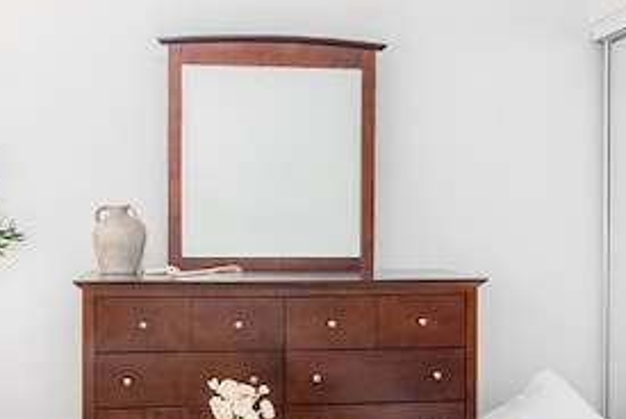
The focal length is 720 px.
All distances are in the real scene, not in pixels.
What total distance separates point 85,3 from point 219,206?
3.56 feet

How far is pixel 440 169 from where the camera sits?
341cm

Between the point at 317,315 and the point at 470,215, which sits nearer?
the point at 317,315

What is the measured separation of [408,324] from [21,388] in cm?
173

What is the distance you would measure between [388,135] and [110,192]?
129 cm

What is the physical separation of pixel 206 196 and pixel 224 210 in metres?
0.10

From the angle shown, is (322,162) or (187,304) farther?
(322,162)

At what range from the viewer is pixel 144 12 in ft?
10.6

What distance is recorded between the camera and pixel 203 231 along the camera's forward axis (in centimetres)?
311

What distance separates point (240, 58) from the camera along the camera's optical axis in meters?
3.13

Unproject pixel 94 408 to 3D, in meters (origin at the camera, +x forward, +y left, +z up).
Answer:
(2.56, 0.81, -0.74)

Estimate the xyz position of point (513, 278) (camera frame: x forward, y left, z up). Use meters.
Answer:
(3.44, -0.94, -0.34)

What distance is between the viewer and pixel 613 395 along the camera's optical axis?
3.37 metres

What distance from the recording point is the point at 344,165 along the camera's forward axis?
320 cm

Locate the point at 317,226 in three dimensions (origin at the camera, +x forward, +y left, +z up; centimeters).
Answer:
(317, -1, -8)

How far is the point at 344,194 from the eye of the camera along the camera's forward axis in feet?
10.5

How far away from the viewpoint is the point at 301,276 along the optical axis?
2953 mm

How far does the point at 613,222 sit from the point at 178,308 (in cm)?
209

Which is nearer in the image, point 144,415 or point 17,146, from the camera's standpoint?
point 144,415

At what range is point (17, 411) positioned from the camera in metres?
3.09

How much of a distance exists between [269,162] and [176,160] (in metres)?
0.41
